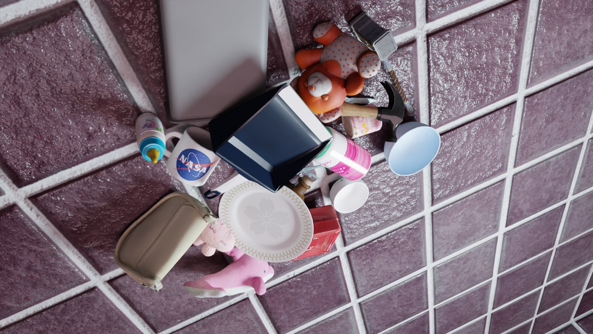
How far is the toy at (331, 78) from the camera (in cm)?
85.5
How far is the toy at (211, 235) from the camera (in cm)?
106.2
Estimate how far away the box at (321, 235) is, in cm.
114.2
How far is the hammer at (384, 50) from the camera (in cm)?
96.4
